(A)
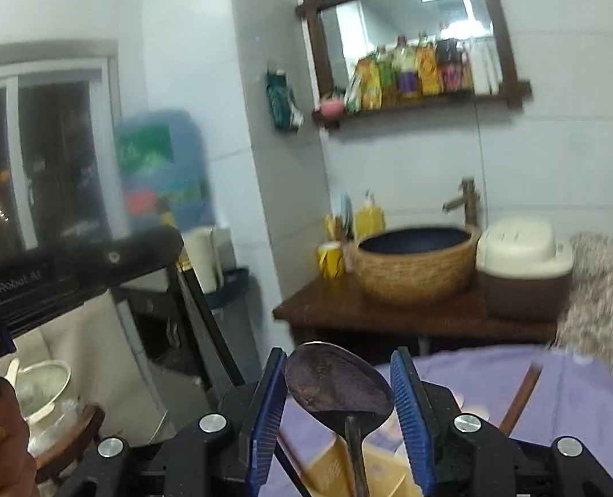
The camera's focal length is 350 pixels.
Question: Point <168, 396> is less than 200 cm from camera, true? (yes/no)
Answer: Yes.

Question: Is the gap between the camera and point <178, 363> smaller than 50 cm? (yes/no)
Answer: No.

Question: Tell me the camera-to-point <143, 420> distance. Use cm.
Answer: 113.4 cm.

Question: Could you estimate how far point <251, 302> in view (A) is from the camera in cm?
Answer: 118.7 cm.

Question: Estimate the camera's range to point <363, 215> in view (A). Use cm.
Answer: 124.1 cm.

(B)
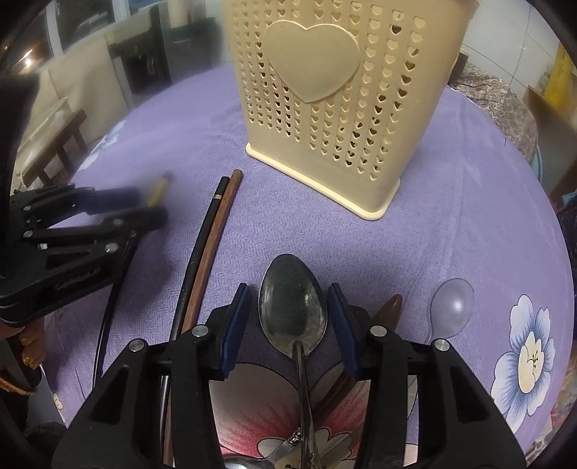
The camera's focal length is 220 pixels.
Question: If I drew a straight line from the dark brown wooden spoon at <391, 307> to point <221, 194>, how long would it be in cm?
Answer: 14.0 cm.

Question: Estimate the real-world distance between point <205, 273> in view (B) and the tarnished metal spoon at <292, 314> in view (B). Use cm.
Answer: 6.1 cm.

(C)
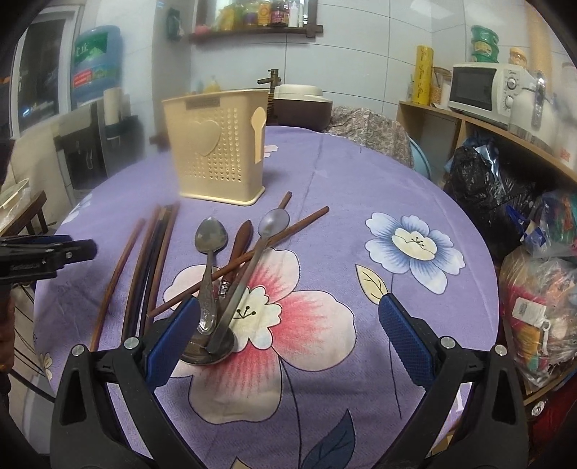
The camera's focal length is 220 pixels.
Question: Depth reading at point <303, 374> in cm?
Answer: 12.9 cm.

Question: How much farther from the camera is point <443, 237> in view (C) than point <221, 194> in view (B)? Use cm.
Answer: 9.9 cm.

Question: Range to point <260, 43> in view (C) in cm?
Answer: 91.8 cm.

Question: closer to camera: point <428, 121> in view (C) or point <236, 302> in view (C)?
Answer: Point <236, 302> in view (C).

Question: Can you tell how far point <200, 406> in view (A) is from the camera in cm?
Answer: 105.0 cm.

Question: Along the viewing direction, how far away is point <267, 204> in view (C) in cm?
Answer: 30.8 cm.

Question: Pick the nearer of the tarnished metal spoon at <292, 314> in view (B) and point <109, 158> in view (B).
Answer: The tarnished metal spoon at <292, 314> in view (B).

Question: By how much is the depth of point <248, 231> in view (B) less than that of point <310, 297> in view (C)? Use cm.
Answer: 3.6 cm.

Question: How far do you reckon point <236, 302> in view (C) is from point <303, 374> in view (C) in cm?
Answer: 7.6 cm.

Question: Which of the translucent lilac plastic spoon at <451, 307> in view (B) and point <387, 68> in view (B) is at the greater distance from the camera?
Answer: The translucent lilac plastic spoon at <451, 307> in view (B).

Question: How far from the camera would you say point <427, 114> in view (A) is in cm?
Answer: 108.9 cm.

